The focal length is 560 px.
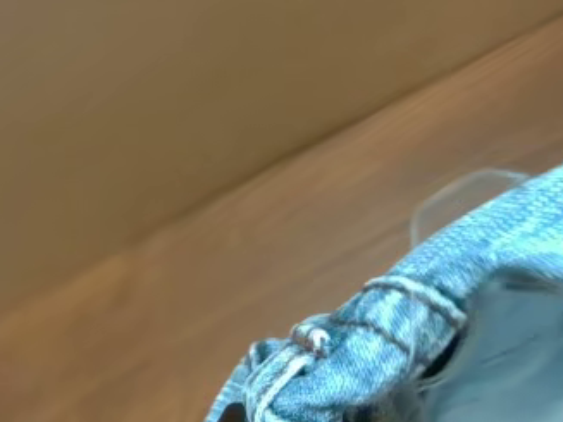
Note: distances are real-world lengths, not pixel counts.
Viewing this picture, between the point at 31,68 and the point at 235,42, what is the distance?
194 millimetres

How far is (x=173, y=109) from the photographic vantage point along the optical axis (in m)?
0.610

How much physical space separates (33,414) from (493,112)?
65.5 centimetres

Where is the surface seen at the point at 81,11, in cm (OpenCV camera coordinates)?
(-17.2, -17.2, 49.1)

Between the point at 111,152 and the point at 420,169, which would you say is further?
the point at 420,169

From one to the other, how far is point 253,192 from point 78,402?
327mm

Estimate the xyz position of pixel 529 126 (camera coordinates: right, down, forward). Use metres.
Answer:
(0.289, -0.098, 0.650)

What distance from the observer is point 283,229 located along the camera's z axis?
680mm

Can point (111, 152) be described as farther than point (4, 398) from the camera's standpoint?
No

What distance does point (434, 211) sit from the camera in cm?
63.2

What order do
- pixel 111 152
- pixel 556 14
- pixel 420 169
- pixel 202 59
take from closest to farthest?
1. pixel 202 59
2. pixel 111 152
3. pixel 420 169
4. pixel 556 14

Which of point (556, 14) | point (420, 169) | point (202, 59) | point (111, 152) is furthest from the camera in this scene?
point (556, 14)

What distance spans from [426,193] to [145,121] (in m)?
0.325

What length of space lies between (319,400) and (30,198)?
622mm

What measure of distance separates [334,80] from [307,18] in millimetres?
98

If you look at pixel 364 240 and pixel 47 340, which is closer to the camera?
pixel 364 240

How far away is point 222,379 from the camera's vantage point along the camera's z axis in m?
0.604

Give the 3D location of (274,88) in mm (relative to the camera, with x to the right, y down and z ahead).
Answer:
(-7, -138, 642)

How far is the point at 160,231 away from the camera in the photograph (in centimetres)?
73.3

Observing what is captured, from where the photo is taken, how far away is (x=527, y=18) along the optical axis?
0.707m

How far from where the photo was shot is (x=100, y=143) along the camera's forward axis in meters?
0.606

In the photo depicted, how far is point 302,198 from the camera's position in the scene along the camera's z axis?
694 mm

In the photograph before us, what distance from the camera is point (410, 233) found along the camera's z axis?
62.8 centimetres
